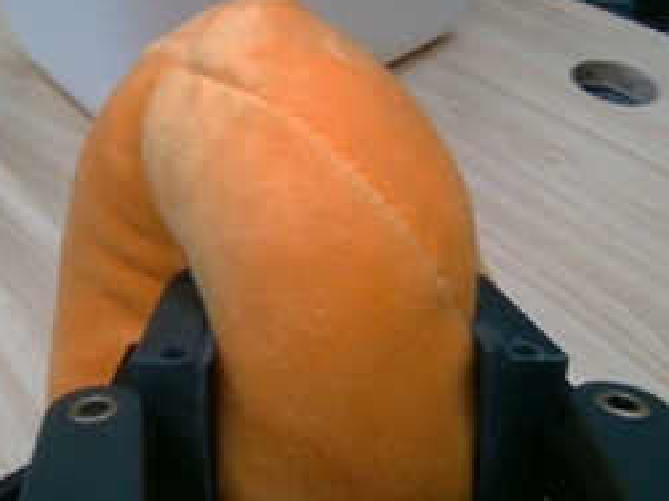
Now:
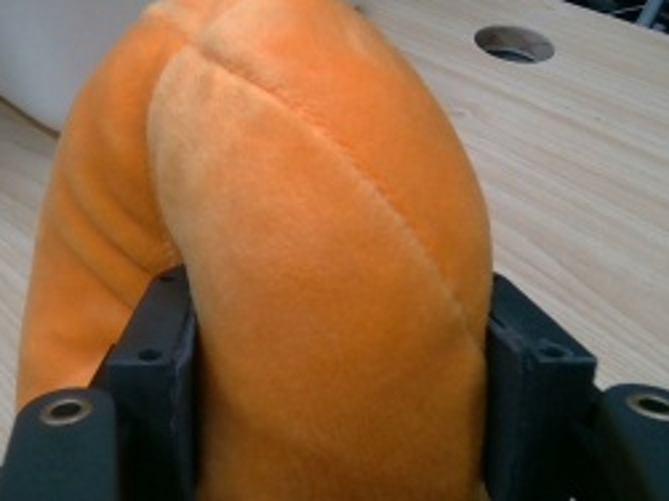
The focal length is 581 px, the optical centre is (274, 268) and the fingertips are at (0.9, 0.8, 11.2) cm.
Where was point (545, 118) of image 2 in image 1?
[648, 171]
